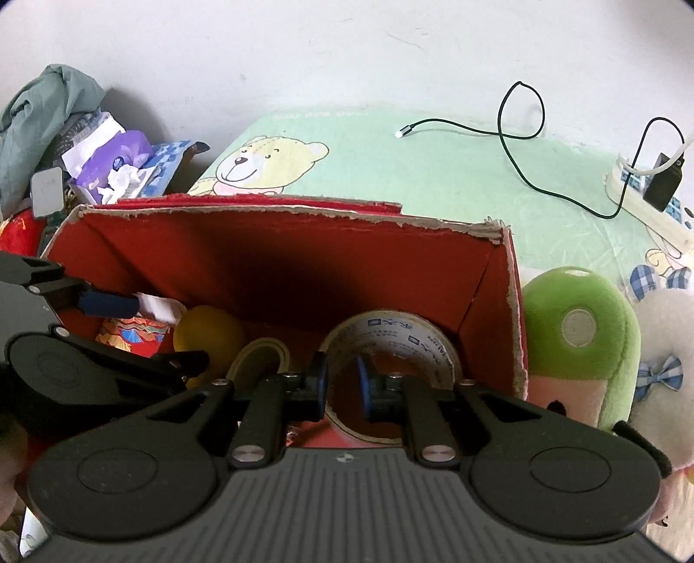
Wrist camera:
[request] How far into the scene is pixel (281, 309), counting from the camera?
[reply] Roughly 24.2 cm.
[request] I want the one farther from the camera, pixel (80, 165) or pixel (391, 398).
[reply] pixel (80, 165)
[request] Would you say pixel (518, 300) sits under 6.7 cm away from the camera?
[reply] No.
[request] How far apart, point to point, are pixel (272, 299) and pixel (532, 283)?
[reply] Around 17.3 cm.
